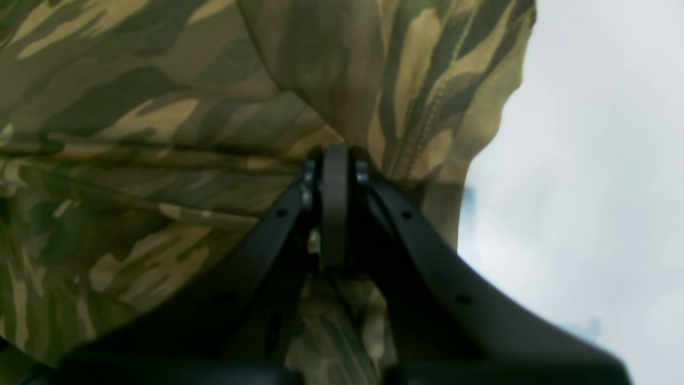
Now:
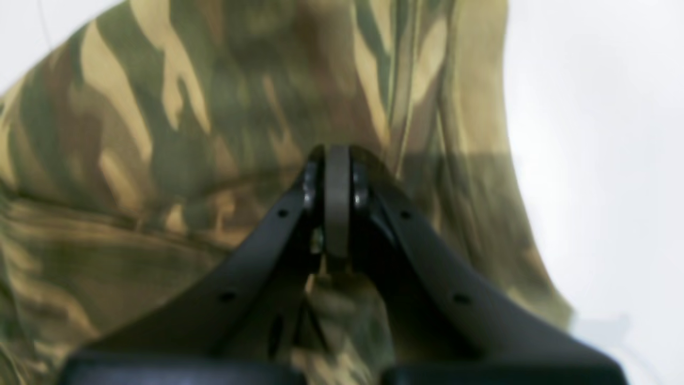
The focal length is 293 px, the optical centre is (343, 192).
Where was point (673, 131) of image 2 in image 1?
out of view
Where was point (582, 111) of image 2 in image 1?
[650, 52]
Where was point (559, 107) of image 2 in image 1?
[632, 40]
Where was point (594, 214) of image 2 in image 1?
[620, 162]
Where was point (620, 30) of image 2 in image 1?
out of view
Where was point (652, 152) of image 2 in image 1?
out of view
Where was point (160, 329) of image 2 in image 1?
on the gripper
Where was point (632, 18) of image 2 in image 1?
out of view
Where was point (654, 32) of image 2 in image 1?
out of view
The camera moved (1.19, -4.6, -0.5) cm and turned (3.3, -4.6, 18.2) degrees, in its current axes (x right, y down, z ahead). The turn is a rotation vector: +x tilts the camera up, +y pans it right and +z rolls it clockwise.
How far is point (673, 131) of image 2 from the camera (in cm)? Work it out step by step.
In image 1: out of view, so can't triangulate
Estimated depth ≈ 9.6 cm
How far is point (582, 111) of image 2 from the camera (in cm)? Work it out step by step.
In image 1: (650, 52)
Lens distortion: too large to triangulate
Estimated depth ≈ 9.8 cm
